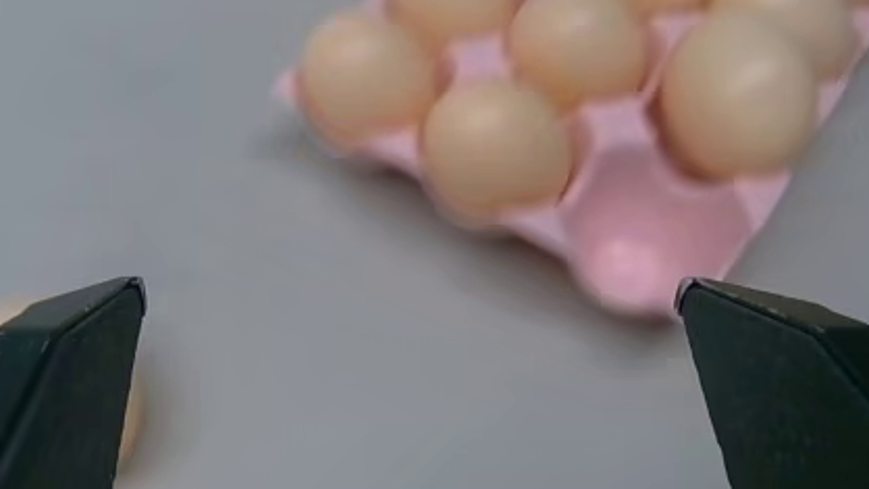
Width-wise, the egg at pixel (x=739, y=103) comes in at 3.8 cm.
